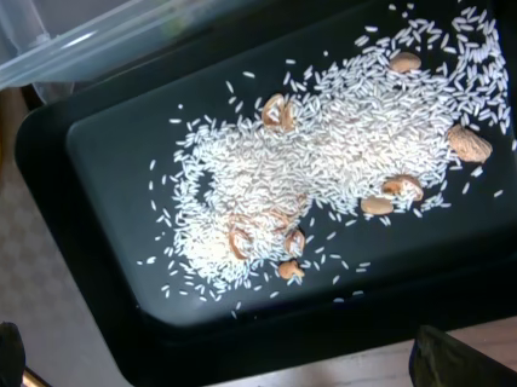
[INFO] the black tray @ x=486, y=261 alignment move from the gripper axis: 166 mm to the right / 53 mm down
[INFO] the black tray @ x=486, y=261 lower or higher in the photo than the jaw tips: higher
